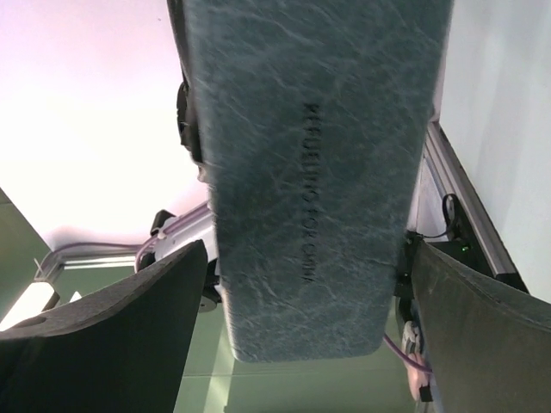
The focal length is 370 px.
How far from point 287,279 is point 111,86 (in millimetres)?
675

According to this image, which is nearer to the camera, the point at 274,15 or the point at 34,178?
the point at 274,15

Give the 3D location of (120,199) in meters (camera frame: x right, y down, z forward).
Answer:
(-0.346, -0.016, 0.874)

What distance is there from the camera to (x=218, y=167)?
12.2cm

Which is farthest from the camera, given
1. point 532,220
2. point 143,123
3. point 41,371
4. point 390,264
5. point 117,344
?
point 143,123

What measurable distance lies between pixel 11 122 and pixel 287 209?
84.1cm

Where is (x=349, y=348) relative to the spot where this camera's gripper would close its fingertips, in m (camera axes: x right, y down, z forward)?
(0.019, 0.045, 0.009)

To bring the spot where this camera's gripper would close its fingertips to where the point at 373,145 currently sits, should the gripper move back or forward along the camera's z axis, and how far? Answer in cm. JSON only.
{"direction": "back", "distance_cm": 3.1}

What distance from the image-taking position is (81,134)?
772 millimetres

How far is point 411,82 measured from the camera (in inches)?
4.25

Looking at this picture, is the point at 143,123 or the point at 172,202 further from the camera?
the point at 172,202

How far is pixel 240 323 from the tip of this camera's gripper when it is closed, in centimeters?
4.0

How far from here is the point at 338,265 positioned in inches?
5.46

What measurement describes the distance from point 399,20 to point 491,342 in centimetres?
8.6

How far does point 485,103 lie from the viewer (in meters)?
0.410

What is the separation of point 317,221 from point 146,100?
0.659m

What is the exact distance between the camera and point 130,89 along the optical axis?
27.36 inches

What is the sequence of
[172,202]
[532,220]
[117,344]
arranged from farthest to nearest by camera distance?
[172,202] > [532,220] > [117,344]

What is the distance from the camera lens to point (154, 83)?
26.86 inches

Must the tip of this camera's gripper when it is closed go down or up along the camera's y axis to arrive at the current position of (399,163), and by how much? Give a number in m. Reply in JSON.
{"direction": "up", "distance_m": 0.031}

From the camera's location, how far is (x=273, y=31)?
0.103m

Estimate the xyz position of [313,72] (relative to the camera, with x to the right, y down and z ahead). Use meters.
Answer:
(0.011, -0.039, 0.108)

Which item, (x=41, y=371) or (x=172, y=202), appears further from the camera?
(x=172, y=202)

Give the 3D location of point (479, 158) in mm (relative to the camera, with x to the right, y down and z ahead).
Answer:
(256, -60, 442)

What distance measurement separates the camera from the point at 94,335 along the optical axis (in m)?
0.075

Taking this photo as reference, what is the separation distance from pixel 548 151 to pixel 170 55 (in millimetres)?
580

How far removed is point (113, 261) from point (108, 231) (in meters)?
0.095
